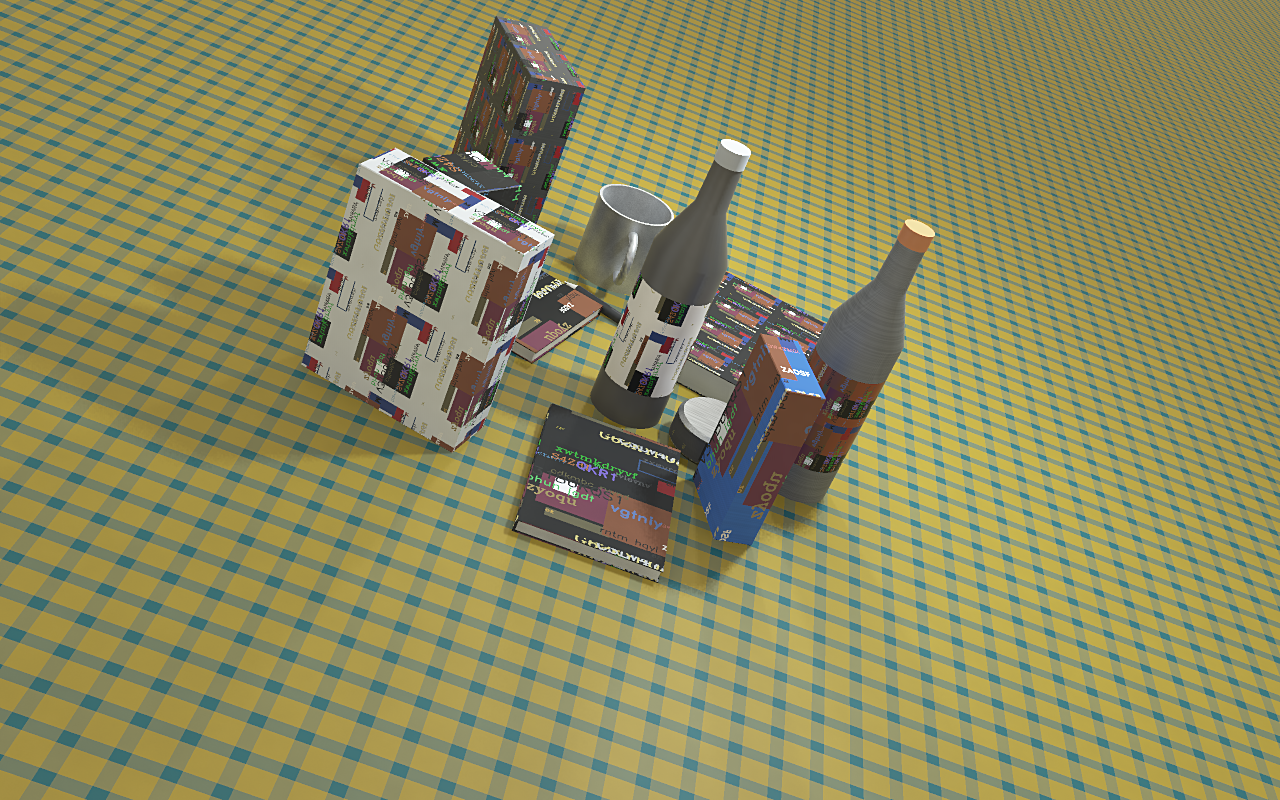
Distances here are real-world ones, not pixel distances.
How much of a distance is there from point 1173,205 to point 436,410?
1.878 m

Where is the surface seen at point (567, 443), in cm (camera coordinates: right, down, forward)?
(-6.8, 4.1, 143.4)

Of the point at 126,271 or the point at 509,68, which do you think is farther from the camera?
the point at 509,68

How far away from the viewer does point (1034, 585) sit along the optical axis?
1548 millimetres

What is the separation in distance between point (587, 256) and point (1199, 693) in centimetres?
79.7

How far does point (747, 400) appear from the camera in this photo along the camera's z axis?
1.399 metres

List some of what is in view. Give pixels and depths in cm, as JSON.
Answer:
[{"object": "mug", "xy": [620, 236], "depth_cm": 170.8}, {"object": "book", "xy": [600, 493], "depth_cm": 138.7}]

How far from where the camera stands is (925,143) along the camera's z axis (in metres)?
2.581

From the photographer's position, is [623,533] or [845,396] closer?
[623,533]

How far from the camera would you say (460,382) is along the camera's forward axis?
1346 mm

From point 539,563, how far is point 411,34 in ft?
3.665

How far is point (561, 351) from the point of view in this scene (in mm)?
1595

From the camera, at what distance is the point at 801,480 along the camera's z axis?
150.5 centimetres

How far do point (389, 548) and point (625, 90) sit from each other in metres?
1.209

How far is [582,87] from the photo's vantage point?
1.648 metres

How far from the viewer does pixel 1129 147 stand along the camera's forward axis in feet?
9.878

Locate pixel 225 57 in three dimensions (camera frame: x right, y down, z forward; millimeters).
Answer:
(-514, -425, 1888)

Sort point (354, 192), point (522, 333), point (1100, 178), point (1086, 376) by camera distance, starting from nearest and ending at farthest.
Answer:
point (354, 192) → point (522, 333) → point (1086, 376) → point (1100, 178)
